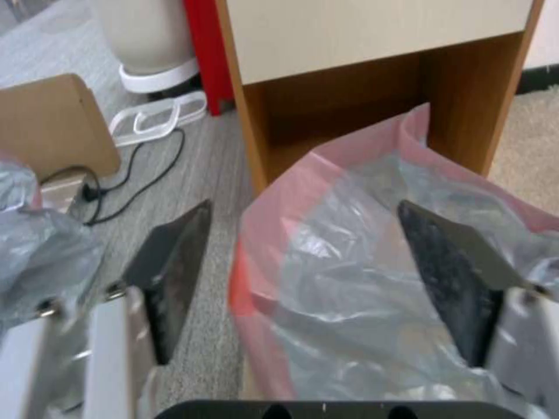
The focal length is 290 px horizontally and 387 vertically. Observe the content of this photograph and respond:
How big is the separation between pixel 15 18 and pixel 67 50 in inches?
56.91

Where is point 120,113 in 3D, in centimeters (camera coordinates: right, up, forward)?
(-55.6, 25.1, 98.5)

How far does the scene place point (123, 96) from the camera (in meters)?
1.148

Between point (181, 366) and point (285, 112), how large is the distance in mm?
508

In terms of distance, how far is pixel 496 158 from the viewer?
643 millimetres

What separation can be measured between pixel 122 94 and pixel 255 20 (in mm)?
1033

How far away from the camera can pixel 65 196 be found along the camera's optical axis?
28.68 inches

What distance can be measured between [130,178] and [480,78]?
0.830 m

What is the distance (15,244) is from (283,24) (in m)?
0.528

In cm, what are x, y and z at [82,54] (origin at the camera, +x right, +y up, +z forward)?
(-110.2, 64.8, 157.2)

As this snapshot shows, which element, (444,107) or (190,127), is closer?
(444,107)

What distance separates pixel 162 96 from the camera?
1.020m

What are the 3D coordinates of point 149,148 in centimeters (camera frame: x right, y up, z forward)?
(-40.6, 14.2, 88.3)

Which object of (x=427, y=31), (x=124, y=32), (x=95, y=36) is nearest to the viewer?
(x=427, y=31)

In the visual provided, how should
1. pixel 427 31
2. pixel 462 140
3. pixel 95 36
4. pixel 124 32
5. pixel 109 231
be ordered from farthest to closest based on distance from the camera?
1. pixel 95 36
2. pixel 124 32
3. pixel 109 231
4. pixel 462 140
5. pixel 427 31

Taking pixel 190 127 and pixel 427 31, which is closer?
pixel 427 31

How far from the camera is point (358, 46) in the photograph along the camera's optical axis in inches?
14.19

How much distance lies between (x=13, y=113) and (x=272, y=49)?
0.779 m

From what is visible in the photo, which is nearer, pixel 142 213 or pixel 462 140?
pixel 462 140

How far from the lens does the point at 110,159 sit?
81.8 centimetres

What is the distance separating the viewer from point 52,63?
155.9cm

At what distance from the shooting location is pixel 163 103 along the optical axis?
0.971 meters

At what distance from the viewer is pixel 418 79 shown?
2.204 ft
